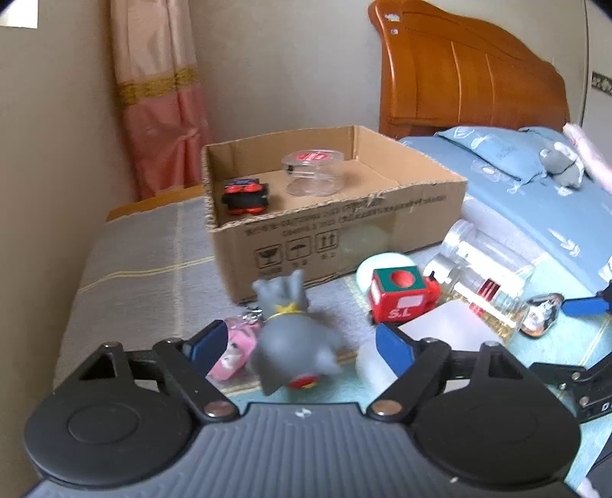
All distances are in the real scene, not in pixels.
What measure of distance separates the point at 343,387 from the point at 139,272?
0.771ft

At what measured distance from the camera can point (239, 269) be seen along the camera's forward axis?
215 millimetres

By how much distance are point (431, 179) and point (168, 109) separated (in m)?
0.640

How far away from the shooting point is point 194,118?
67.1 cm

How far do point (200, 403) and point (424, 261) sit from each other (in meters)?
0.263

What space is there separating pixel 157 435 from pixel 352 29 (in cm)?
126.9

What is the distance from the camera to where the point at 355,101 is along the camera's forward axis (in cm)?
106.7

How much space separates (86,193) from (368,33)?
3.753 ft

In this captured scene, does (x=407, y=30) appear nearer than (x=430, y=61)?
Yes

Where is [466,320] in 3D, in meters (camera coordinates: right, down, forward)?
(0.110, 0.042, 0.166)

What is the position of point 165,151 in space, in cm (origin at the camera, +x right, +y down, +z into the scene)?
(-37.3, -28.8, 67.5)

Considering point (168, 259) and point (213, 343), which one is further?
point (168, 259)

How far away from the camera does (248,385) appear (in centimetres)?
18.2

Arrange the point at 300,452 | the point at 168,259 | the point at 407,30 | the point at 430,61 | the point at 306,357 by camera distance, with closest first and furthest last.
the point at 300,452 < the point at 306,357 < the point at 168,259 < the point at 407,30 < the point at 430,61

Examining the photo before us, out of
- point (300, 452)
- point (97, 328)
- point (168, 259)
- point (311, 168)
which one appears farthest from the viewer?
point (311, 168)

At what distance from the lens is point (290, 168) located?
34.6 cm

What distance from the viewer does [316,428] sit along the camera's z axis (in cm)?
5.4

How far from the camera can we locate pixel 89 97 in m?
0.401

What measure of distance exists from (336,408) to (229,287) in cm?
17.6

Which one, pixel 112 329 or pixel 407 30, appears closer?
pixel 112 329

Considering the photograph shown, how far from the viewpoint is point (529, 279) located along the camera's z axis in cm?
18.4

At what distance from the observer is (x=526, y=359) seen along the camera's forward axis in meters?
0.174

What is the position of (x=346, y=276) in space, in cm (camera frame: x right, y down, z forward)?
(4.0, 1.8, 26.1)
